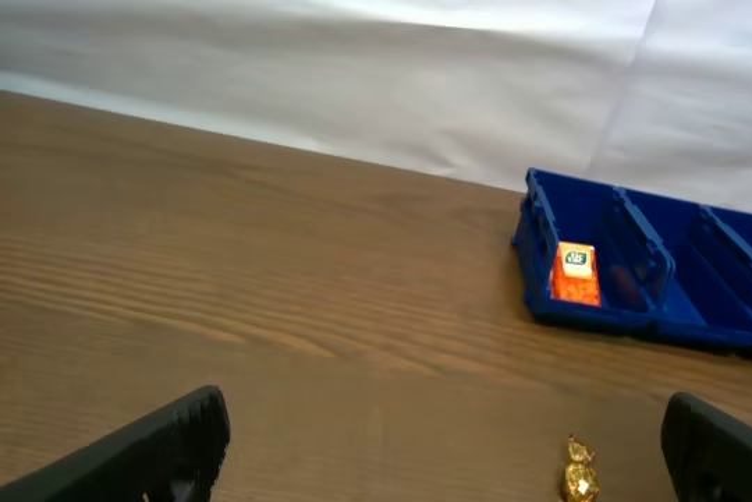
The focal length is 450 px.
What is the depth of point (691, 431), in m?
0.081
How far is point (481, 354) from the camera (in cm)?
34.9
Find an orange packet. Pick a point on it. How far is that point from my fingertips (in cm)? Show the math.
Where the fingertips would meet: at (437, 419), depth: about 9.6 cm
Orange packet: at (574, 283), depth: about 38.5 cm
Ahead = object depth - fingertip depth = 38.5 - 9.6 = 28.9 cm
Right of the fingertips: about 11.8 cm
Down from the fingertips: about -0.9 cm
Straight-line distance = sqrt(ahead^2 + right^2 + down^2) = sqrt(28.9^2 + 11.8^2 + (-0.9)^2) = 31.2 cm
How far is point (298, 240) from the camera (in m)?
0.431
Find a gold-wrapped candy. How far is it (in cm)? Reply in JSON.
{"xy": [580, 478], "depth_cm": 26.1}
